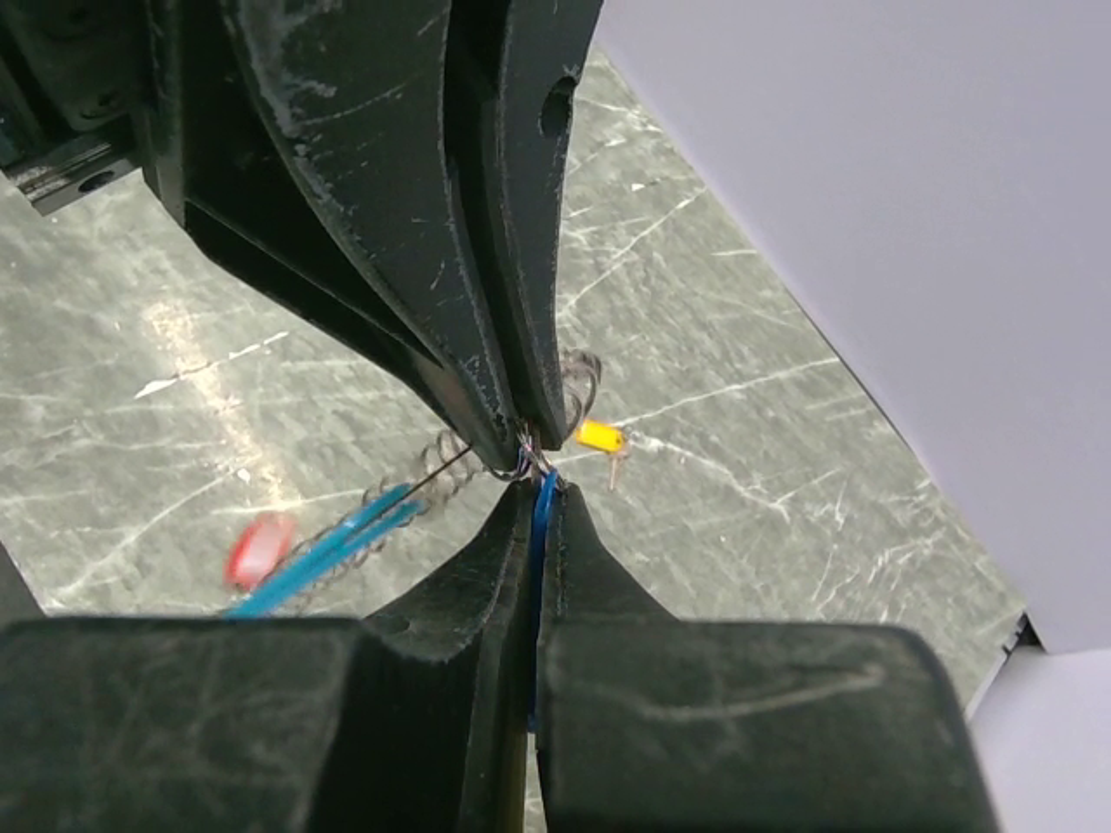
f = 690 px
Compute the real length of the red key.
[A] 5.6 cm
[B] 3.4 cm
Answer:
[A]
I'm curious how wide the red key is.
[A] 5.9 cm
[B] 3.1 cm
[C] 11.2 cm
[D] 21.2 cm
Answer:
[B]
